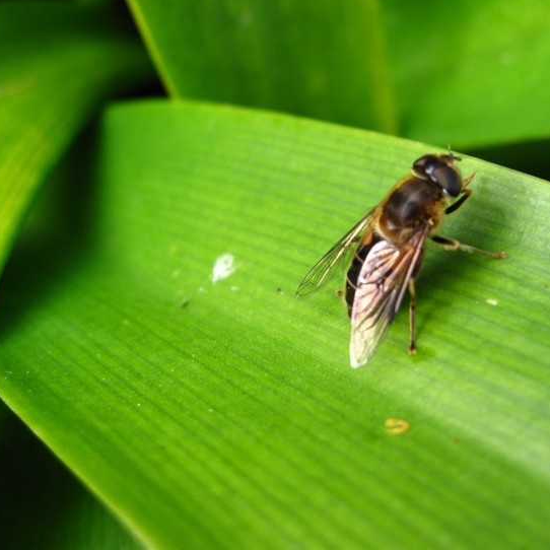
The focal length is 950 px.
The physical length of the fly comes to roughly 14 millimeters.
